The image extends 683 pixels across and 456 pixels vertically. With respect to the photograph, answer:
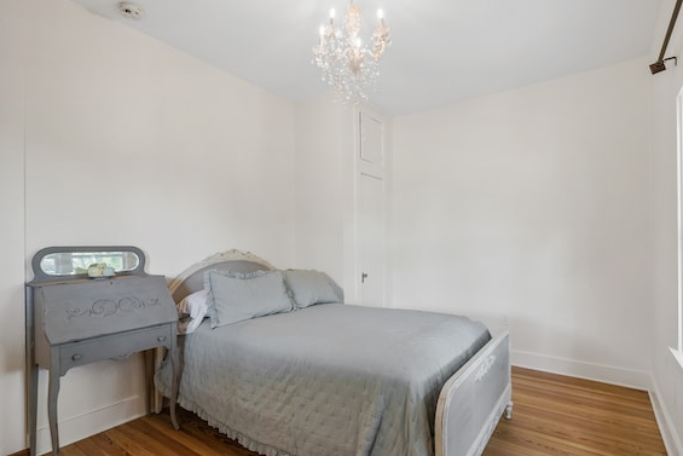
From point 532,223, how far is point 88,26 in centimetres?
388

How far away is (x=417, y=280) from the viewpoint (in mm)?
4240

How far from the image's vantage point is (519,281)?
12.0 ft

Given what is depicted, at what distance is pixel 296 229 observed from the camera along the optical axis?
398 centimetres

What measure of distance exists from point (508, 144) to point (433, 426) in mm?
3012

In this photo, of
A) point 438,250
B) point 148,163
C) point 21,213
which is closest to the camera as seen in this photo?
point 21,213

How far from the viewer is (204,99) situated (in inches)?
121

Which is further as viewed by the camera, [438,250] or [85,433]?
[438,250]

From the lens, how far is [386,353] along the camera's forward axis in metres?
1.80

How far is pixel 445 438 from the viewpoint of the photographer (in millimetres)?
1491

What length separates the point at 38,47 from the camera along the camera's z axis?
214 cm

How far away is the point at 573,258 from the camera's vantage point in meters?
3.42

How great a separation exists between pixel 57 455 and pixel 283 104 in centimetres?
331

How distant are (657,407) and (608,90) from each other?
8.13 ft

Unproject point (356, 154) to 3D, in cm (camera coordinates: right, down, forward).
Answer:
(14, -75, 382)

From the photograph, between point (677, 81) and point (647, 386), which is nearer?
point (677, 81)

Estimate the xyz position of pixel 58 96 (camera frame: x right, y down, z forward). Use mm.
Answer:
(-1742, -811, 2217)

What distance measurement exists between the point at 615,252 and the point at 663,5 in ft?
5.95

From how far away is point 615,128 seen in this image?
10.7ft

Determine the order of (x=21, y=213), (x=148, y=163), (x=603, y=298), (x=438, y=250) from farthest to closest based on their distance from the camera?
1. (x=438, y=250)
2. (x=603, y=298)
3. (x=148, y=163)
4. (x=21, y=213)

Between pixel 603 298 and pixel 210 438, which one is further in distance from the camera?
pixel 603 298

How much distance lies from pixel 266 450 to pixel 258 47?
8.99 feet

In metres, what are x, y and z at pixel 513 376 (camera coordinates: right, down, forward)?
(1.51, 1.31, 3.37)
